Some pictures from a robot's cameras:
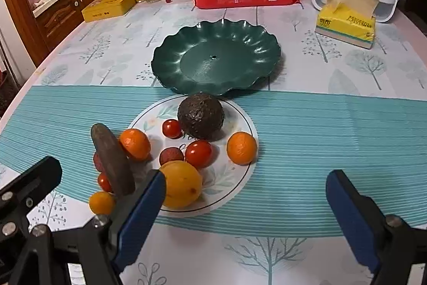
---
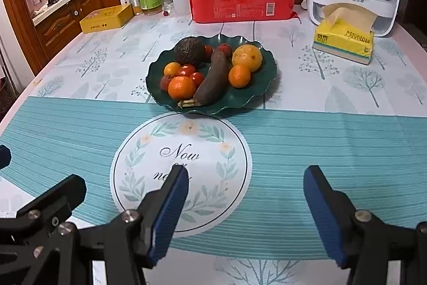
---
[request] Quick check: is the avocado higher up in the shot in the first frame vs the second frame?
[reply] no
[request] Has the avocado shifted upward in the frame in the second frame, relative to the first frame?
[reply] yes
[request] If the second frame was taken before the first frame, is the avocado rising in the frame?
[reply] no
